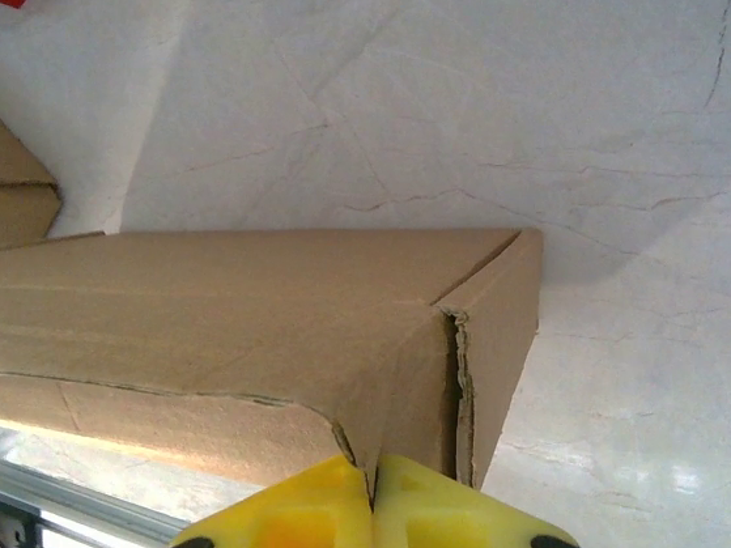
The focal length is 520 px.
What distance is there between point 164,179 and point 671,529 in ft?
1.150

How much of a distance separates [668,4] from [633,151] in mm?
61

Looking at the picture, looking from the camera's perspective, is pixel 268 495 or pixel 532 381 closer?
pixel 268 495

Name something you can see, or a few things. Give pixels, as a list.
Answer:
- box [212,314]

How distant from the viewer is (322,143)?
29.1 centimetres

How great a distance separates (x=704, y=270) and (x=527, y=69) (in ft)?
0.402

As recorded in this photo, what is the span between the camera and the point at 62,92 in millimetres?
359

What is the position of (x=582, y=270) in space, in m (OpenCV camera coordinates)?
(0.105, -0.002, 0.249)

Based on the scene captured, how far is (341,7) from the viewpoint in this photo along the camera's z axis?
27.6 cm

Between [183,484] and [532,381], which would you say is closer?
[532,381]

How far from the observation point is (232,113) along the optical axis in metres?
0.310

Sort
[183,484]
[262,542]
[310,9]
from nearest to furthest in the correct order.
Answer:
[262,542] < [310,9] < [183,484]

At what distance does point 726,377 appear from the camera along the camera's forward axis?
0.232 metres

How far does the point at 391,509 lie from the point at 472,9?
0.813ft

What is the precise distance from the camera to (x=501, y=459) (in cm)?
27.6

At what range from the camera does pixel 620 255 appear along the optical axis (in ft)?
0.793

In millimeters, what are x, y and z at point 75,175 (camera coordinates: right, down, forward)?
(-207, -70, 365)

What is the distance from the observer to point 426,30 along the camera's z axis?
0.261 metres
